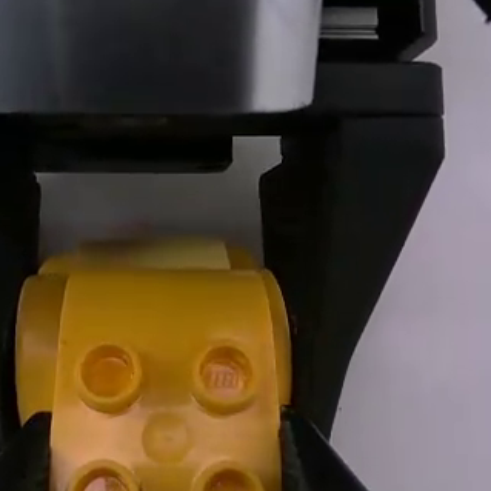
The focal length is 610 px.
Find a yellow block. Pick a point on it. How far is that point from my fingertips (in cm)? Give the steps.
Where the fingertips would meet: at (164, 447), depth ≈ 9.5 cm
Yellow block: at (167, 464), depth ≈ 8.2 cm
Ahead = object depth - fingertip depth = 8.2 - 9.5 = -1.3 cm
Right of the fingertips ≈ 0.0 cm
Down from the fingertips ≈ -0.2 cm
Distance = √(ahead² + right² + down²) = √((-1.3)² + 0.0² + (-0.2)²) = 1.3 cm
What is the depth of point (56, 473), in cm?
8.2
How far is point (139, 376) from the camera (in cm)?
8.6
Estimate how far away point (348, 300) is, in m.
0.110
